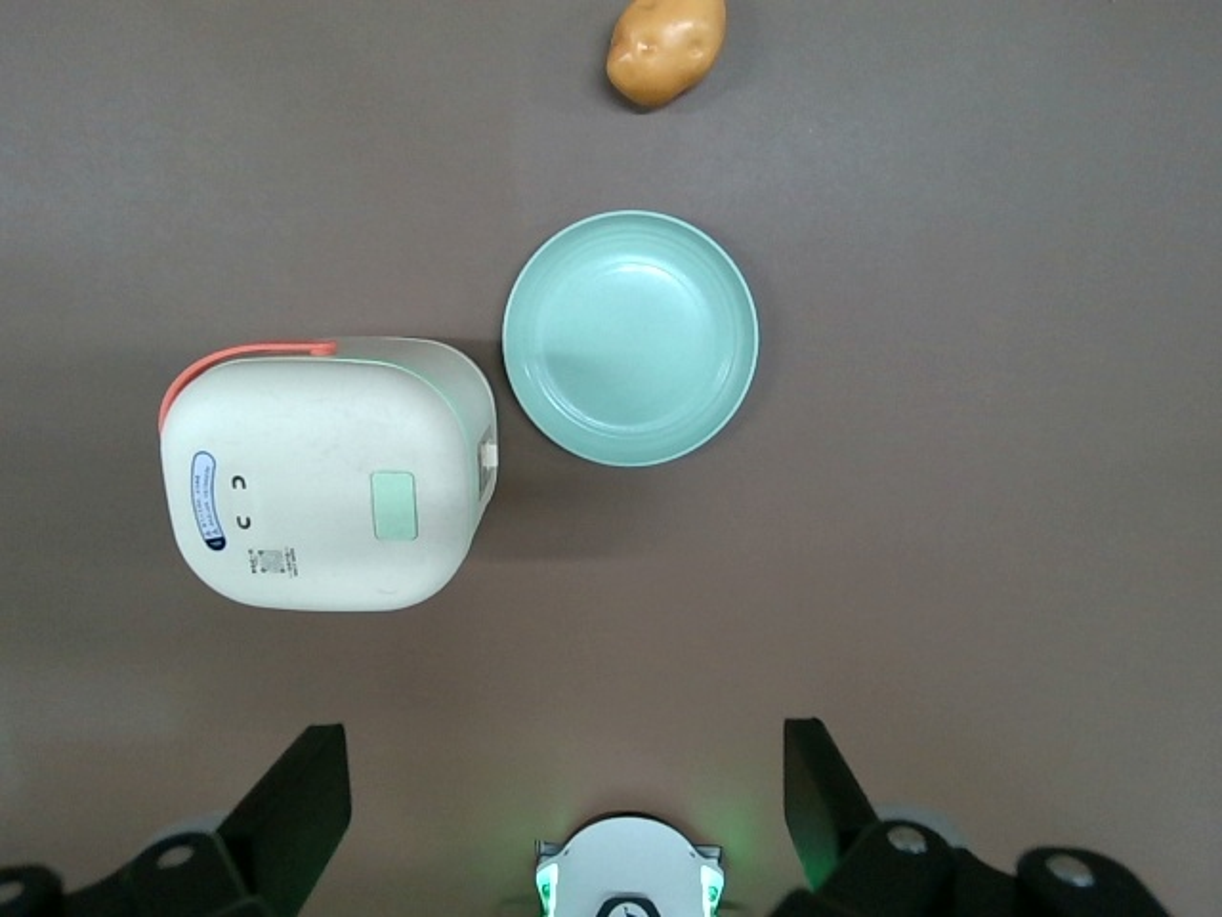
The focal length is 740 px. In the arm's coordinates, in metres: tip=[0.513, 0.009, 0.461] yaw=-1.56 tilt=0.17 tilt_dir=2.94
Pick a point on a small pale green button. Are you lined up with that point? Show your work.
Small pale green button: at (392, 486)
Spot straight below the gripper: (629, 361)
Offset right in the picture ≈ -0.138 m
Offset up in the picture ≈ -0.044 m
Picture right, in the arm's axes = (cos(yaw), sin(yaw)) = (cos(-1.56), sin(-1.56)) = (0.011, -1.000)
Picture up, in the arm's axes = (-sin(yaw), cos(yaw)) = (1.000, 0.011)
Move = offset right × picture right + offset up × picture up = -0.138 × (0.011, -1.000) + (-0.044) × (1.000, 0.011) = (-0.046, 0.138) m
New position = tip + move = (0.513, 0.009) + (-0.046, 0.138) = (0.467, 0.147) m
Distance to move = √((-0.046)² + 0.138²) = 0.145 m
Lined up (within 0.02 m)? 0.145 ≥ 0.02, so no
